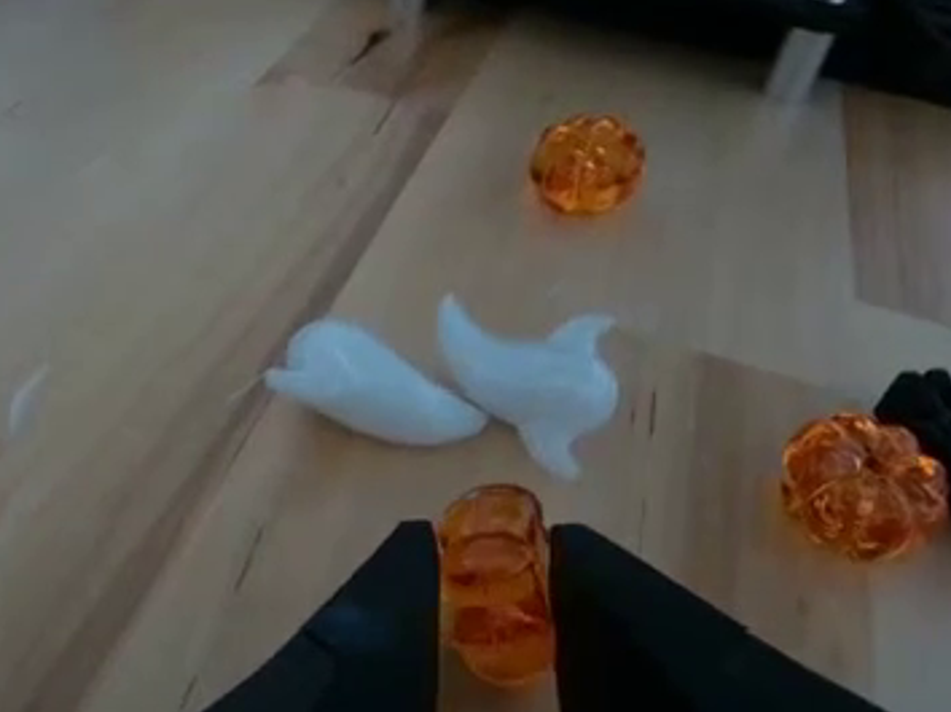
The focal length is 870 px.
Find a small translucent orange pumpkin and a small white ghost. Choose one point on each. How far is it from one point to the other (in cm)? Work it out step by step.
Small translucent orange pumpkin: at (863, 484), depth ≈ 12.4 cm
Small white ghost: at (541, 380), depth ≈ 13.9 cm
Gap across the image ≈ 4.7 cm
Depth gap = 13.9 − 12.4 = 1.5 cm
Total distance = √(gap across the image² + depth gap²) = √(4.7² + 1.5²) = 4.9 cm
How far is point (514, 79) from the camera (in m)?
0.21
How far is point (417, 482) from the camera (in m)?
0.13
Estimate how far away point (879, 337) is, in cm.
16.1
